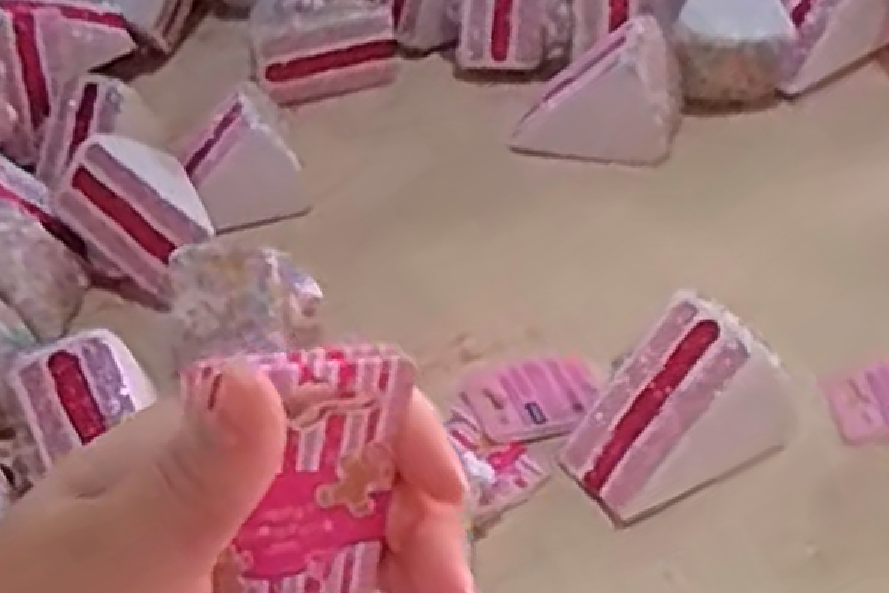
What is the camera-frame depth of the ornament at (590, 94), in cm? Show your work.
Edge pixels: (515, 125), (679, 125)
Physical span across the line of sight: about 9.1 cm
Apparent span = 679 - 515 = 164 px
Focal length: about 1200 px
Depth = focal length * physical span / apparent span = 1200 * 9.1 / 164 = 66.6 cm
